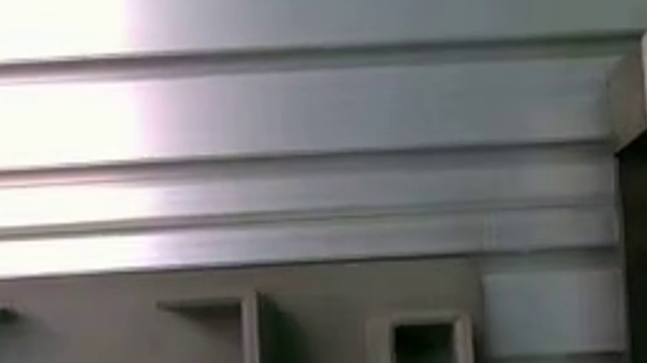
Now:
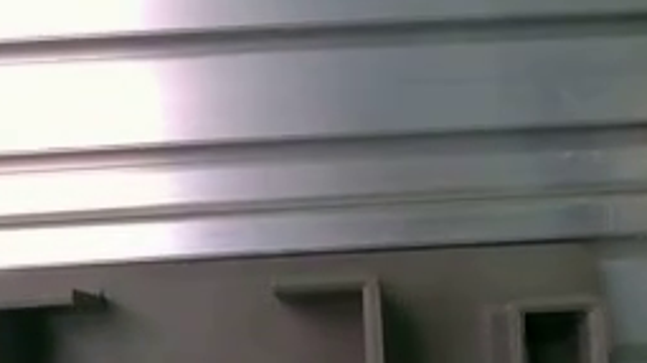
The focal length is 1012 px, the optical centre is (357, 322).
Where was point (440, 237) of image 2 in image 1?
[329, 253]
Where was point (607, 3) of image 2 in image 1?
[490, 30]
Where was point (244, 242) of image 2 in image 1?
[146, 257]
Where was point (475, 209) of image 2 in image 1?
[363, 226]
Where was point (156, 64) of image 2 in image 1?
[60, 89]
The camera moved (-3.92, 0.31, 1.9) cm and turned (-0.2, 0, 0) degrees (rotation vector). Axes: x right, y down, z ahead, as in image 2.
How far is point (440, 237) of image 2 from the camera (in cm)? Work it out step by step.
Same point in image 1: (329, 253)
Lens distortion: small
Without the rotation = (329, 253) rotated by (0.2, 0, 0) degrees = (329, 249)
Parallax in x = 329 - 440 = -111 px
Pixels from centre = 329 - 357 = -28 px
Depth = (focal length · move right - pixels from centre · move ahead) / parallax = (1012 · (-3.92) - (-28) · 1.9) / (-111) = (-3967.04 - (-53.2)) / (-111) = -3913.84 / (-111) = 35.3 cm
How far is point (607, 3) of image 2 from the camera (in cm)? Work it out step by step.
Same point in image 1: (490, 30)
Lens distortion: small
Without the rotation = (490, 30) rotated by (0.2, 0, 0) degrees = (490, 26)
Parallax in x = 490 - 607 = -117 px
Pixels from centre = 490 - 357 = 133 px
Depth = (focal length · move right - pixels from centre · move ahead) / parallax = (1012 · (-3.92) - 133 · 1.9) / (-117) = (-3967.04 - 252.7) / (-117) = -4219.74 / (-117) = 36.1 cm
